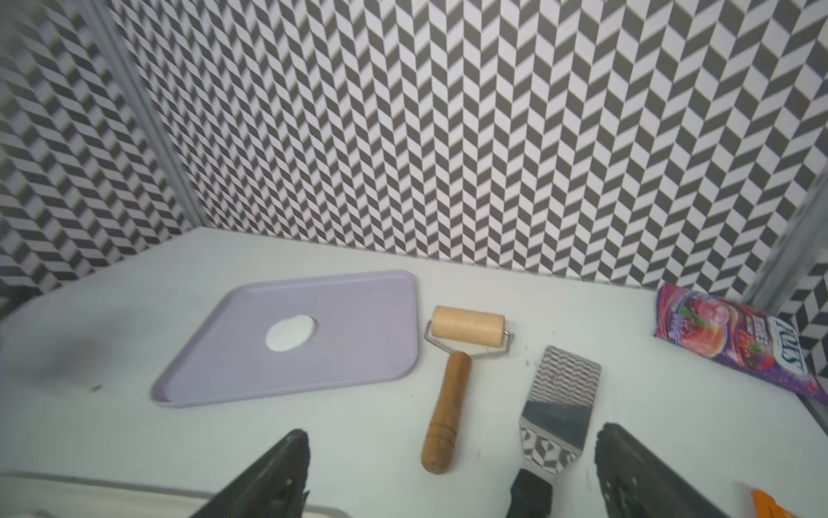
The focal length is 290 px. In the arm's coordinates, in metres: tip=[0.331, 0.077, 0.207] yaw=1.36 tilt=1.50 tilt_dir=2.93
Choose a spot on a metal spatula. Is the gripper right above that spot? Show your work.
Metal spatula: pixel (559, 394)
Where the gripper would land: below the picture
Offset right in the picture ≈ 0.135 m
Offset up in the picture ≈ 0.152 m
Picture right, in the arm's axes = (cos(yaw), sin(yaw)) = (cos(1.36), sin(1.36)) = (0.209, 0.978)
Picture up, in the arm's axes = (-sin(yaw), cos(yaw)) = (-0.978, 0.209)
Move = offset right × picture right + offset up × picture up = 0.135 × (0.209, 0.978) + 0.152 × (-0.978, 0.209) = (-0.120, 0.164) m
New position = tip + move = (0.331, 0.077) + (-0.120, 0.164) = (0.211, 0.241) m
Length of the move = √((-0.120)² + 0.164²) = 0.203 m
Lined up (within 0.02 m)? 0.203 ≥ 0.02, so no
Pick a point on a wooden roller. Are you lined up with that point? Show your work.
Wooden roller: pixel (468, 330)
Where the gripper would land: below the picture
Offset right in the picture ≈ 0.045 m
Offset up in the picture ≈ 0.220 m
Picture right, in the arm's axes = (cos(yaw), sin(yaw)) = (cos(1.36), sin(1.36)) = (0.209, 0.978)
Picture up, in the arm's axes = (-sin(yaw), cos(yaw)) = (-0.978, 0.209)
Move = offset right × picture right + offset up × picture up = 0.045 × (0.209, 0.978) + 0.220 × (-0.978, 0.209) = (-0.206, 0.090) m
New position = tip + move = (0.331, 0.077) + (-0.206, 0.090) = (0.125, 0.167) m
Length of the move = √((-0.206)² + 0.090²) = 0.225 m
Lined up (within 0.02 m)? 0.225 ≥ 0.02, so no
